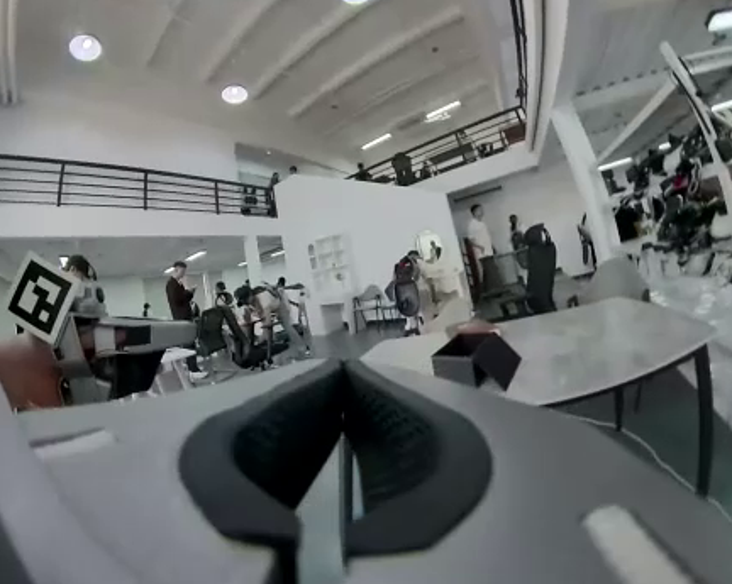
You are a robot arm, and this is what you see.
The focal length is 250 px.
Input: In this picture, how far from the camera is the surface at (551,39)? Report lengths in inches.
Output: The camera is 47.7 in from the surface at (551,39).
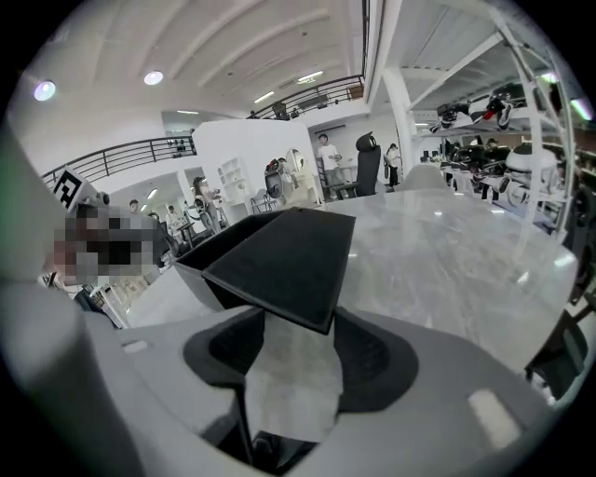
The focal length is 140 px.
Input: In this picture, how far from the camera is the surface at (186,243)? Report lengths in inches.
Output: The camera is 79.2 in from the surface at (186,243).
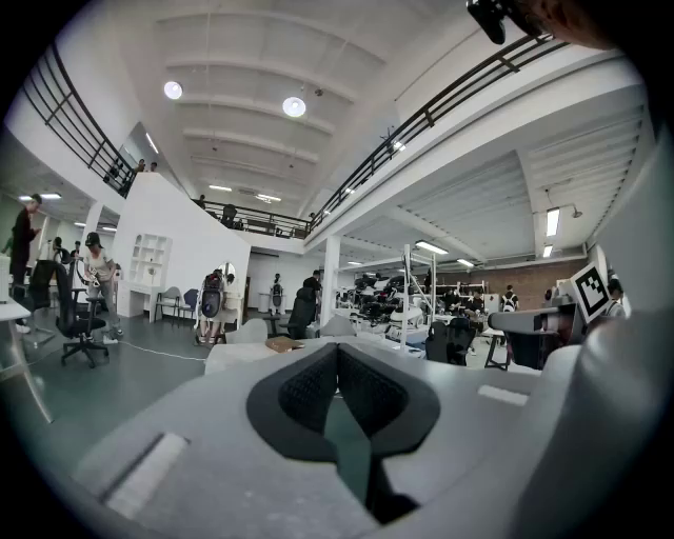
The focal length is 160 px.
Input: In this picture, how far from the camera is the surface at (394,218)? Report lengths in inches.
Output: The camera is 102.9 in from the surface at (394,218).
